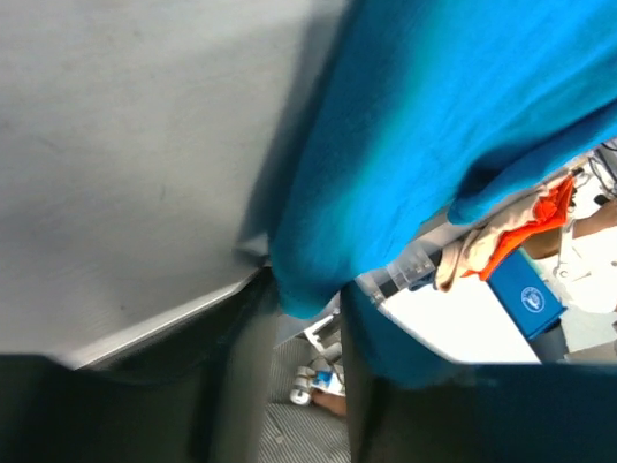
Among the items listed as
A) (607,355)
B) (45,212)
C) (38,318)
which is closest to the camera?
(45,212)

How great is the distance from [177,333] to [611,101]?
0.484ft

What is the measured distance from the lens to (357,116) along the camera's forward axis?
73 mm

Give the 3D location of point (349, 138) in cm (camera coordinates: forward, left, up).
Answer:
(7.9, -0.7, 1.6)

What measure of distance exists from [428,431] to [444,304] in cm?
258.9

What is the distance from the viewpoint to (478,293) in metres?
2.55

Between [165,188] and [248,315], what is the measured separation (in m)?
0.05

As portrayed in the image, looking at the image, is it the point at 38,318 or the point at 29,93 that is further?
the point at 38,318

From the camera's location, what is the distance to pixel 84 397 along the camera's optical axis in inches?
1.54

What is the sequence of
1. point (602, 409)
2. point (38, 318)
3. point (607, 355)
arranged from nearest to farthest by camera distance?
point (602, 409)
point (38, 318)
point (607, 355)

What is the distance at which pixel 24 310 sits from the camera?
7.2cm

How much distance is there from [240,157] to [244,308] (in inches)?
1.91

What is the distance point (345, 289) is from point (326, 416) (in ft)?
3.27

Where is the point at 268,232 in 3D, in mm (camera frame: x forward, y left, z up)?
(113, 10, 0)

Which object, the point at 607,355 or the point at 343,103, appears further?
the point at 607,355

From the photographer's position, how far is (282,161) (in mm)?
79

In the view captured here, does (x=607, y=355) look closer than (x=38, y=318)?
No

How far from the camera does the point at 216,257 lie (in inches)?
4.20

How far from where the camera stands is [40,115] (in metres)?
0.04

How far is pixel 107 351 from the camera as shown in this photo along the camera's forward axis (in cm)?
12.5

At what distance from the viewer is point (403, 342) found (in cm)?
8.7

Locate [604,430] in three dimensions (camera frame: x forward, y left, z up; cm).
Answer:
(3.0, -2.0, -1.4)

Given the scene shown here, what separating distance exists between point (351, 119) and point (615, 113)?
4.69 inches
